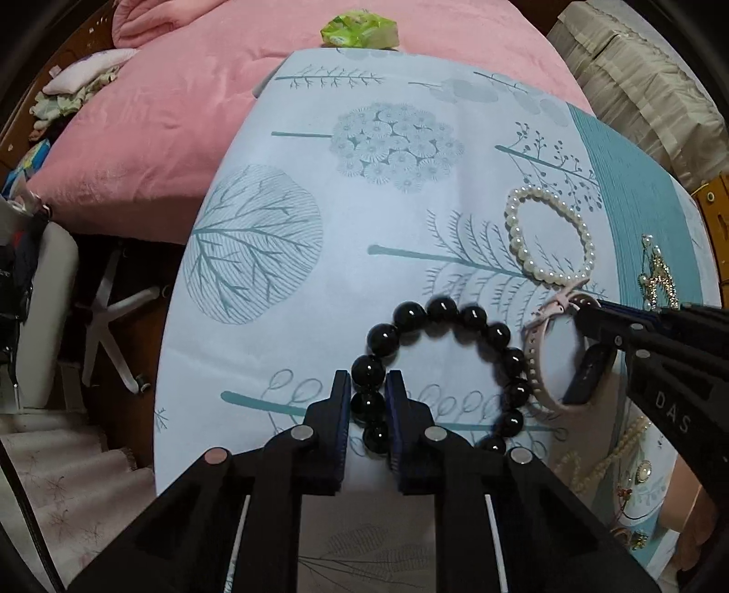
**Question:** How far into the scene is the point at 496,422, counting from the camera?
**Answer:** 12.4 cm from the camera.

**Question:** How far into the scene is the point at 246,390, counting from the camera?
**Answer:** 12.8 cm from the camera.

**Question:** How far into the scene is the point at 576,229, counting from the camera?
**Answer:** 14.8 cm from the camera.

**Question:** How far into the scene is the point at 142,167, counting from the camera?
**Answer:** 34.5 cm from the camera.

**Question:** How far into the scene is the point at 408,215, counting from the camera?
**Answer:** 14.7 cm from the camera.

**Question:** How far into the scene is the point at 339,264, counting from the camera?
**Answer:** 14.1 cm from the camera.

